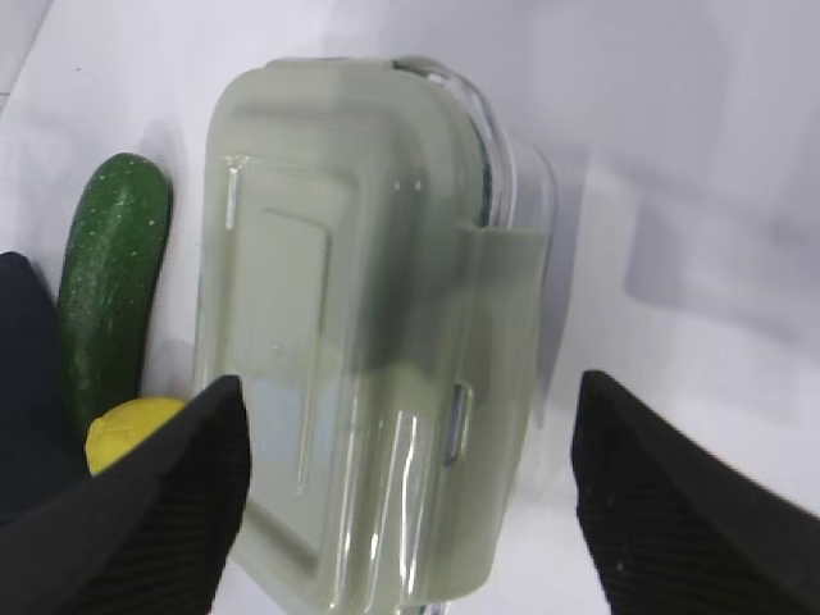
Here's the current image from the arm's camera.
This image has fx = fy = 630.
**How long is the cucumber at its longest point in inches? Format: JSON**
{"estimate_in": 5.9}

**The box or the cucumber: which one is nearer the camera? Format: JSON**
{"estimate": "box"}

